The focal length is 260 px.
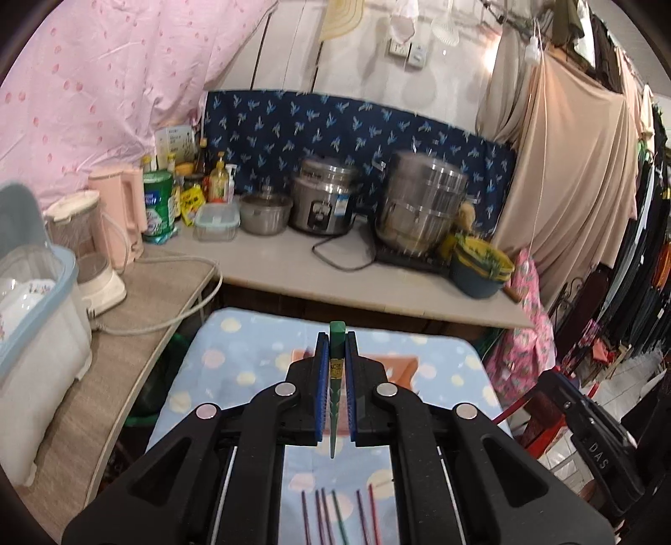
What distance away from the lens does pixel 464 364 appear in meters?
0.56

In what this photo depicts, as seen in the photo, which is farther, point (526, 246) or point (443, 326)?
point (526, 246)

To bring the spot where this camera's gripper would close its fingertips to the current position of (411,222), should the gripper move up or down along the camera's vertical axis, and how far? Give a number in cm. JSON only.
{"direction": "up", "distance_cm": 18.9}

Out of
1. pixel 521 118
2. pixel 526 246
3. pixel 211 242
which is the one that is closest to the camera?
pixel 211 242

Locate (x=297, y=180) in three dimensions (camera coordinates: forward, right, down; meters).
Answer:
(0.839, -0.134, -0.313)

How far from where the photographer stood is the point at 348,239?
3.145ft

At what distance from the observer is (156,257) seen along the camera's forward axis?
56.3 centimetres

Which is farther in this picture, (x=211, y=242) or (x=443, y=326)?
(x=443, y=326)

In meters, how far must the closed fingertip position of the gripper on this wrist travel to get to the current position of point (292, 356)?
0.40

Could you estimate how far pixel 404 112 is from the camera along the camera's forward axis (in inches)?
35.24

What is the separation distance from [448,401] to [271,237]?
2.349 feet

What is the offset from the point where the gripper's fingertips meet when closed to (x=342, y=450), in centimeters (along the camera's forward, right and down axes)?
(21.5, 1.0, 25.3)

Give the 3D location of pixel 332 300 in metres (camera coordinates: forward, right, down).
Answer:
(0.650, -0.010, 0.073)

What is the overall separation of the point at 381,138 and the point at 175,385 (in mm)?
1075

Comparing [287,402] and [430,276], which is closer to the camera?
[287,402]

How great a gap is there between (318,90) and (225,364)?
3.677 feet

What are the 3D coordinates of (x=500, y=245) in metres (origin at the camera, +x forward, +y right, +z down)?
(1.046, 0.780, -0.126)

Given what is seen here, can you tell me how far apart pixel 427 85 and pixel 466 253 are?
2.699ft

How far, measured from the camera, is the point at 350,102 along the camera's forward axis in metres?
0.88

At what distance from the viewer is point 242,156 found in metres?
1.04

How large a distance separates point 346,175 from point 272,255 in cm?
36.2

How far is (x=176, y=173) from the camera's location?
0.80m

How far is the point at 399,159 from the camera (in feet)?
2.45

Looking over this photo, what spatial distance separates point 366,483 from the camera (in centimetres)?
29.7

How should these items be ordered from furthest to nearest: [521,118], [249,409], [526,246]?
[526,246] → [521,118] → [249,409]

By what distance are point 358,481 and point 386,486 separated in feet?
0.15

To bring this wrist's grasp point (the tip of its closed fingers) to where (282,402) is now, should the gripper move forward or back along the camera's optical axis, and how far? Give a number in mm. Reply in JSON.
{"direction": "back", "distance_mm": 62}
